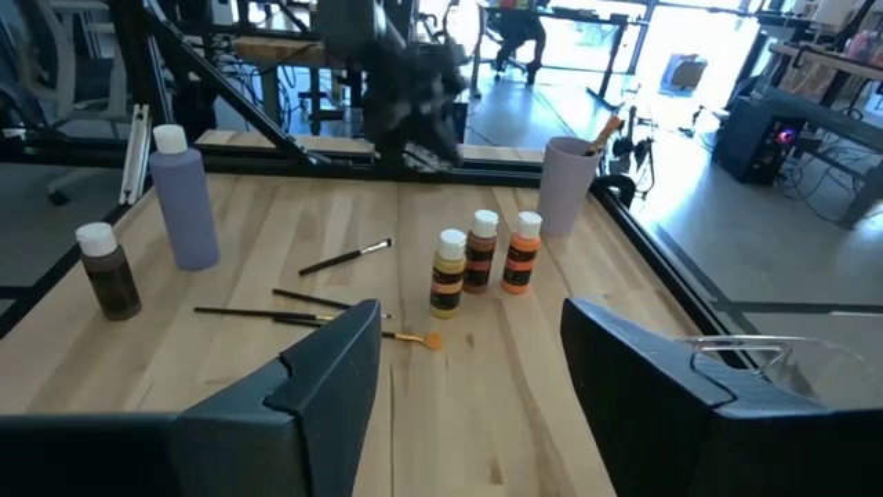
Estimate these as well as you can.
[request] Along the direction of approach, how far does the small brown bottle at (105, 262) lie ahead of the tips (cm)?
[reply] 28.3 centimetres
[request] How far do the fingertips need to slide left or right to match up with the small brown bottle at (105, 262) (cm)?
[reply] 32.2 centimetres left
